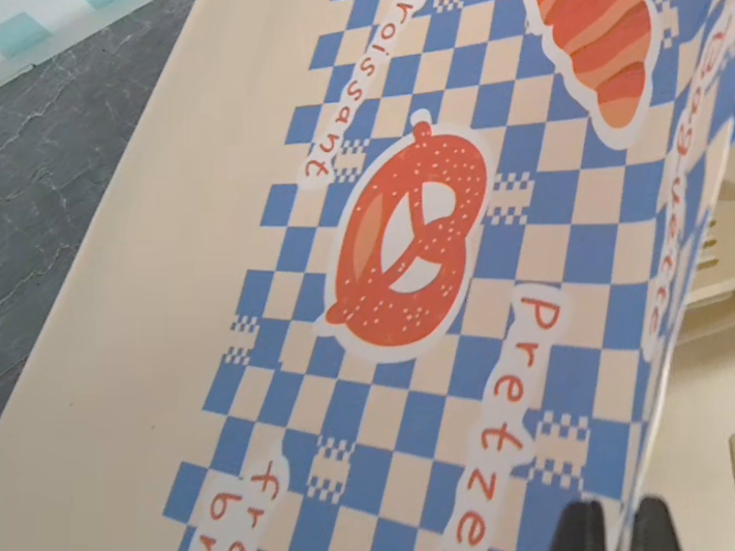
### Would you say the spot at [287, 192] is behind the spot at [383, 406], depth-wise, from the camera's view? True or false?
true

### How far does the spot at [316, 296] lie from the point of view of this shot? Report lengths in centimeters.
20.6 cm

### Could you estimate how far the spot at [105, 99] is from the camera? Report lengths in centimeters.
48.4 cm

### Looking at this photo, what's the depth of the spot at [245, 236]? Report lengths in centimeters.
24.0 cm

### distance camera the spot at [513, 541]
Report lengths in centimeters.
14.2 cm

### the spot at [390, 346] further than 30 cm from cam
True or false?
false

